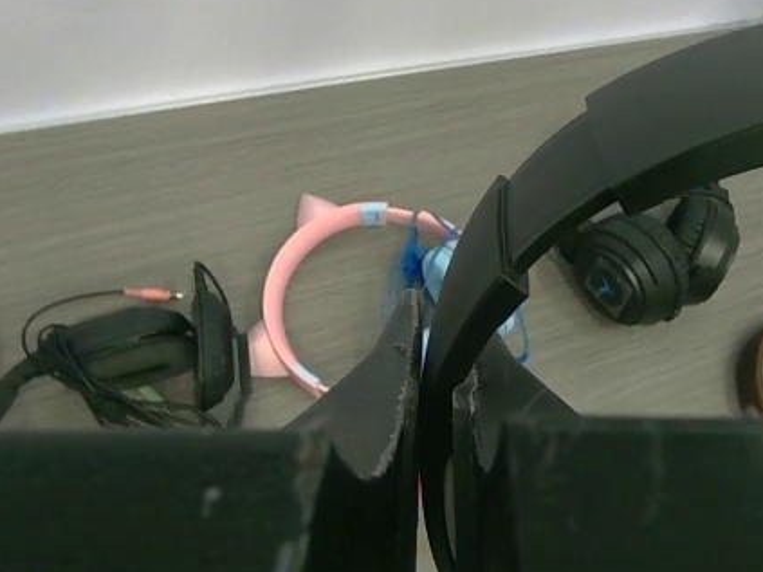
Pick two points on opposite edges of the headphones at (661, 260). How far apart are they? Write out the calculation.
Actual size: about 14.6 cm
Edge pixels: (577, 287), (739, 236)
Size in the image = sqrt((739 - 577)^2 + (287 - 236)^2) = 170 px
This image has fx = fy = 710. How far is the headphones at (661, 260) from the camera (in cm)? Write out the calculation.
Depth = focal length * actual size / size in the image = 710 * 14.6 / 170 = 61.0 cm
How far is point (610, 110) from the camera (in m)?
0.09
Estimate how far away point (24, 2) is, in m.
0.52
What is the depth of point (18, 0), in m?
0.52
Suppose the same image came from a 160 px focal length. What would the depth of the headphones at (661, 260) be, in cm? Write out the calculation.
Depth = focal length * actual size / size in the image = 160 * 14.6 / 170 = 13.7 cm
